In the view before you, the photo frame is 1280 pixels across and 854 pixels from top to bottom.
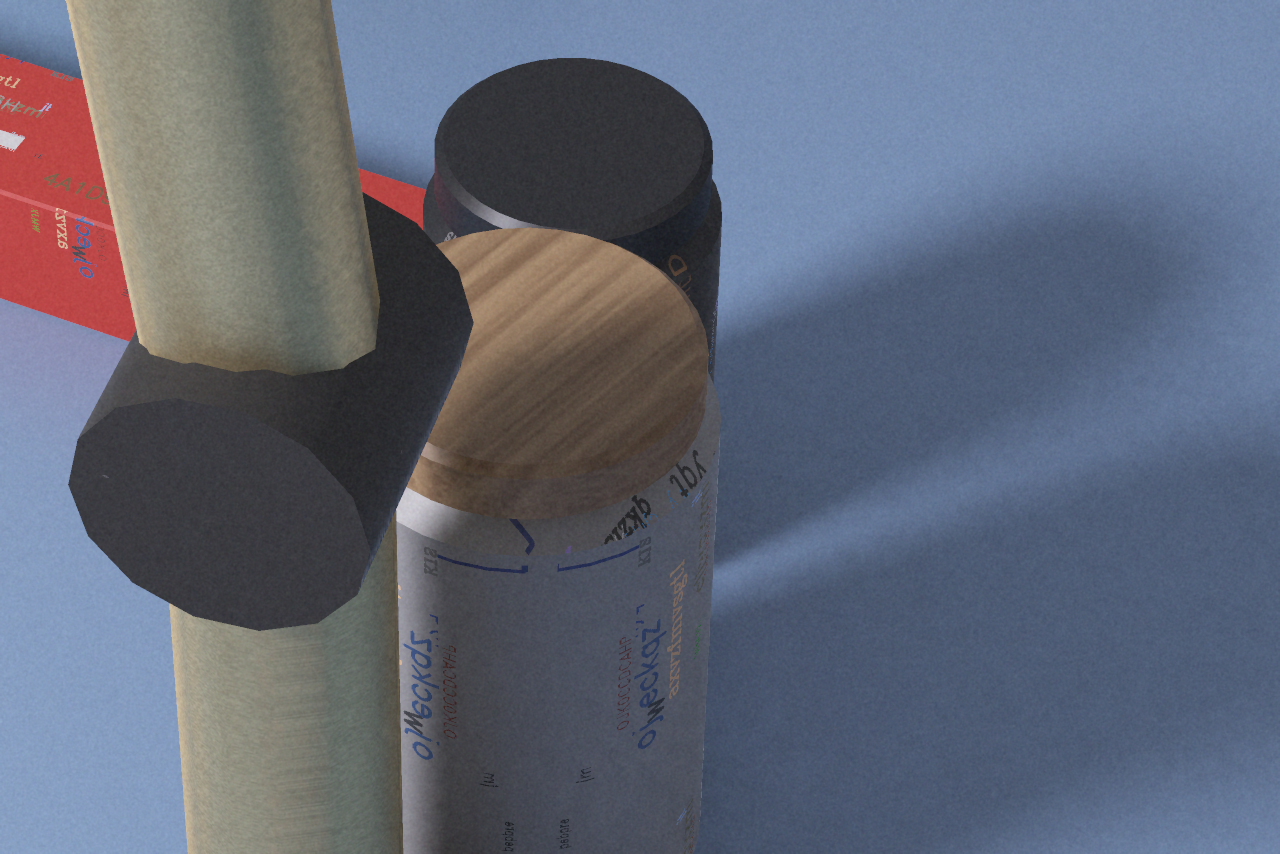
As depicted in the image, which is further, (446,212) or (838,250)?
(838,250)

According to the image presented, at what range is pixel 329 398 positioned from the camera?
29.41 inches

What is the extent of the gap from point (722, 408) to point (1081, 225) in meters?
0.115

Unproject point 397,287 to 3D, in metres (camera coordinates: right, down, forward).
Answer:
(-0.043, -0.024, 0.770)

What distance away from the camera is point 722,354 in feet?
3.537

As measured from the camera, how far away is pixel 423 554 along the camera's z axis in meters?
0.857

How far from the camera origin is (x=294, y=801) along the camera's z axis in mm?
822

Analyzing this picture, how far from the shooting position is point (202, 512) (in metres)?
0.757

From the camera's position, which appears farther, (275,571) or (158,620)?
(158,620)

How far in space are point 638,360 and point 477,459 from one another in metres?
0.042

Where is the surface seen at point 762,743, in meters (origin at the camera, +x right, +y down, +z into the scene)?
(0.028, 0.071, 0.988)

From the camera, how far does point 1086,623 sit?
1017mm

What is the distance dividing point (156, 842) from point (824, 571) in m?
0.172

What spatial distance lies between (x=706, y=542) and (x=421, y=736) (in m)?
0.071

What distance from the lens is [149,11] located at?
69.3 cm

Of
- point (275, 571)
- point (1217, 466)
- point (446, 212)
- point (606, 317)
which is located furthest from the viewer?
point (1217, 466)

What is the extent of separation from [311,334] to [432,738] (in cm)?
17.1

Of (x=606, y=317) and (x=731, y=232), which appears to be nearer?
(x=606, y=317)

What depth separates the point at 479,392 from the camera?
0.854 meters

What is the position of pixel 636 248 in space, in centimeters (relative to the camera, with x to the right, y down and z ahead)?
(-0.1, -3.8, 94.2)

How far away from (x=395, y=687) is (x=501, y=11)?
383 millimetres

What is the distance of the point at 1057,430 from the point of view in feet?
3.484

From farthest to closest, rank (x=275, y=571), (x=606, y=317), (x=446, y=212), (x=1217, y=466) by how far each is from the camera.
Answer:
(x=1217, y=466) → (x=446, y=212) → (x=606, y=317) → (x=275, y=571)
